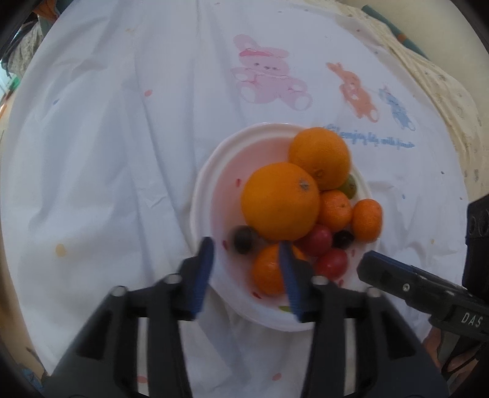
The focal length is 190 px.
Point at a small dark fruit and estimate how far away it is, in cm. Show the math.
Pixel: (245, 237)
Edge pixels: (232, 233), (254, 245)
Size in pixels = √((254 - 232)² + (245 - 233)²) = 25 px
Real size ≈ 2.0 cm
Distance from the camera = focal length · real size / size in pixels = 190 · 2.0 / 25 = 15.2 cm
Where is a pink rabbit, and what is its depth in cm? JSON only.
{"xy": [352, 90], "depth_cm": 25.7}
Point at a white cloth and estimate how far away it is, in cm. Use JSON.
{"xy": [128, 95], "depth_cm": 14.3}
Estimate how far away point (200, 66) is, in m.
0.18
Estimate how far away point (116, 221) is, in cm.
11.4
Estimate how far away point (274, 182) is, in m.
0.13
